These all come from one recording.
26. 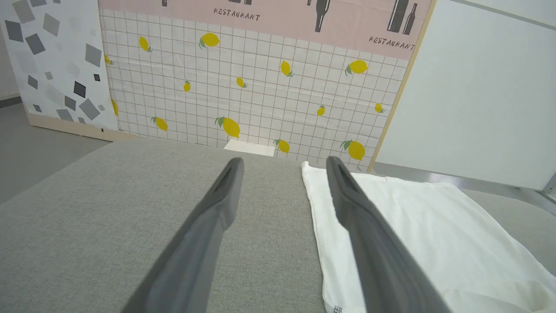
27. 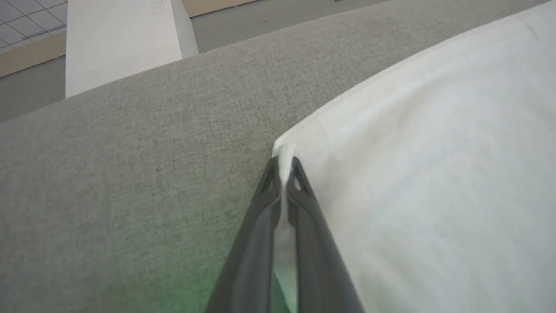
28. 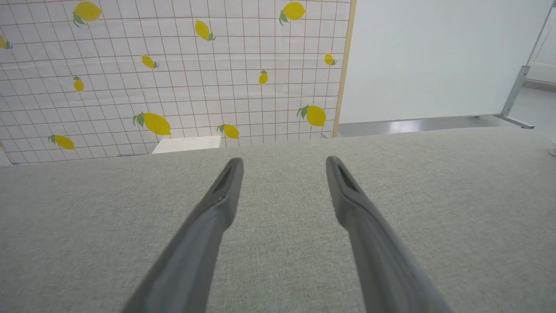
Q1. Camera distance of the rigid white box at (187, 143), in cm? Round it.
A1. 79 centimeters

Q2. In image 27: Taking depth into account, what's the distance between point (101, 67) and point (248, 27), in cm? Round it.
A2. 36 centimeters

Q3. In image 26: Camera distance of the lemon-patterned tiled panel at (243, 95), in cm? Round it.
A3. 93 centimeters

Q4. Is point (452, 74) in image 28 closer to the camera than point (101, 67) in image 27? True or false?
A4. false

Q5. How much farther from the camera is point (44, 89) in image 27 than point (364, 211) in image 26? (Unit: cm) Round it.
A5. 46 centimeters

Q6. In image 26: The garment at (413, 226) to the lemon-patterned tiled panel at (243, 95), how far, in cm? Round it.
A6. 79 centimeters

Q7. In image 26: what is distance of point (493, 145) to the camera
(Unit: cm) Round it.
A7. 109 centimeters

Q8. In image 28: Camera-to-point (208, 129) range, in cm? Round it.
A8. 82 centimeters

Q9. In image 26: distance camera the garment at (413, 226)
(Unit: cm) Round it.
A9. 34 centimeters

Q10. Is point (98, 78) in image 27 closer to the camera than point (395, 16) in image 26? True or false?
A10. true

